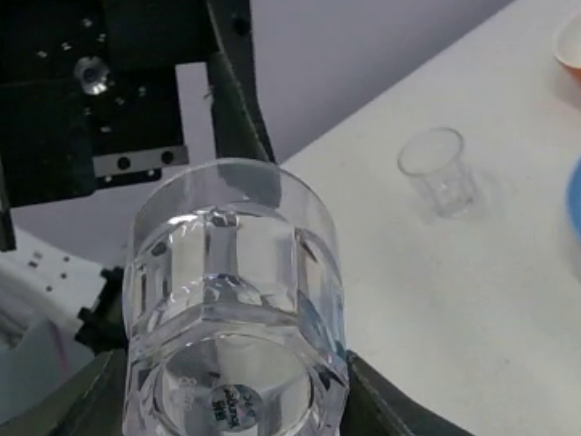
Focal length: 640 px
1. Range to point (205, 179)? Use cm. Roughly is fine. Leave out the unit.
16
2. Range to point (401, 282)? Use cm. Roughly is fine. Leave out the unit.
62
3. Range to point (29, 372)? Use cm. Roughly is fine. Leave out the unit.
82
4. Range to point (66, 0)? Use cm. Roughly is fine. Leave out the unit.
25
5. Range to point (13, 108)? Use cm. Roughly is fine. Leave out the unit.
24
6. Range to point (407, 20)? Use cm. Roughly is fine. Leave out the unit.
87
